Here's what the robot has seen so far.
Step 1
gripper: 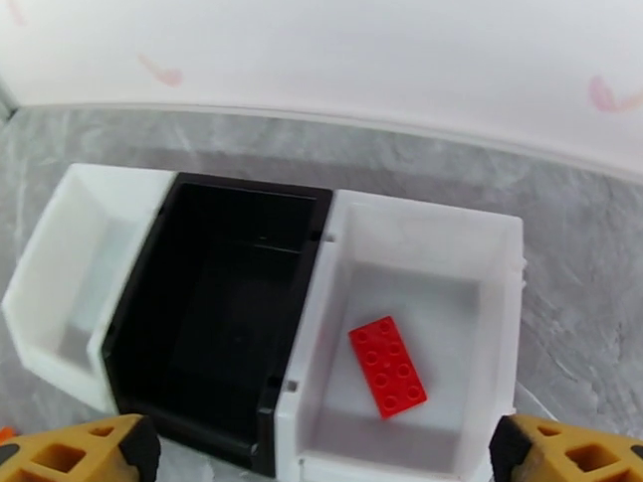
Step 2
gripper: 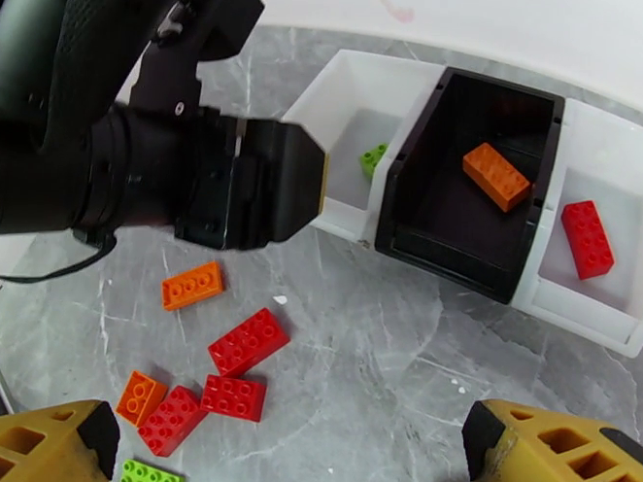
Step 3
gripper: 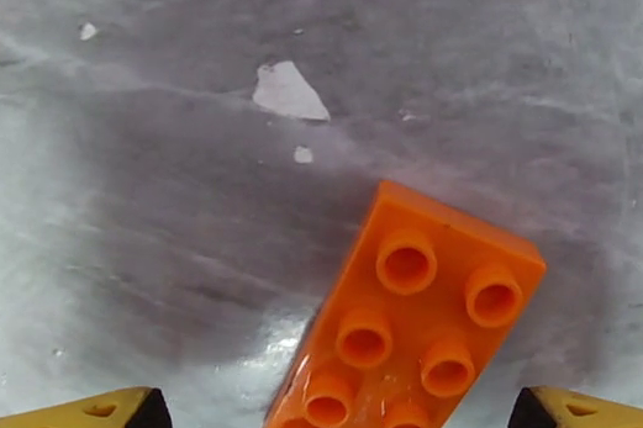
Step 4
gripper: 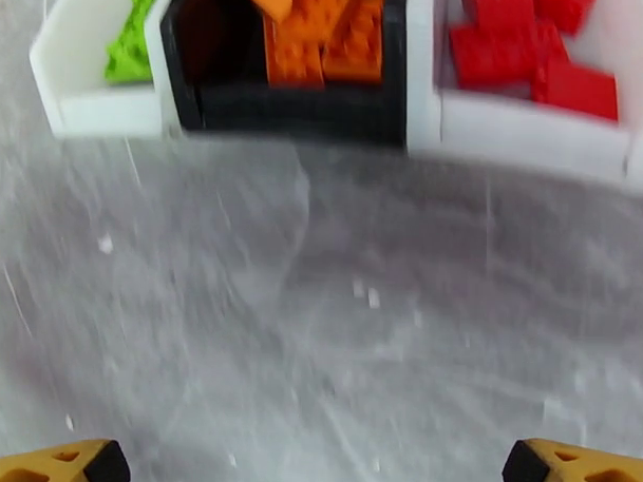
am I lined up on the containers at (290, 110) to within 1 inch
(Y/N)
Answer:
N.
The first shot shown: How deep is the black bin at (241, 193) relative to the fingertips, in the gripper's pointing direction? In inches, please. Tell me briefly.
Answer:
8.0 inches ahead.
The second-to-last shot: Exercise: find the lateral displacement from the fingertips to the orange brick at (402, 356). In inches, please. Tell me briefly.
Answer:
Estimate: 0.4 inches to the right.
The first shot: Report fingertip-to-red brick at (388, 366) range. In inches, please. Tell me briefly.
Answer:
7.0 inches.
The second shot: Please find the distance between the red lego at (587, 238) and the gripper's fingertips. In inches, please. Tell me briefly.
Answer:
11.8 inches.
